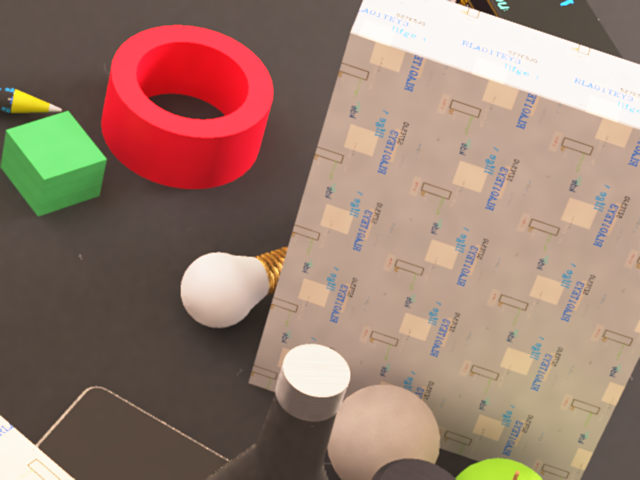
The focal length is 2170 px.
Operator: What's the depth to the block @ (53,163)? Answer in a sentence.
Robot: The distance from the camera to the block @ (53,163) is 138 cm.
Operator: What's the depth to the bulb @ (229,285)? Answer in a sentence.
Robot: The distance from the camera to the bulb @ (229,285) is 133 cm.
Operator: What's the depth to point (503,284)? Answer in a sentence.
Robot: The distance from the camera to point (503,284) is 123 cm.
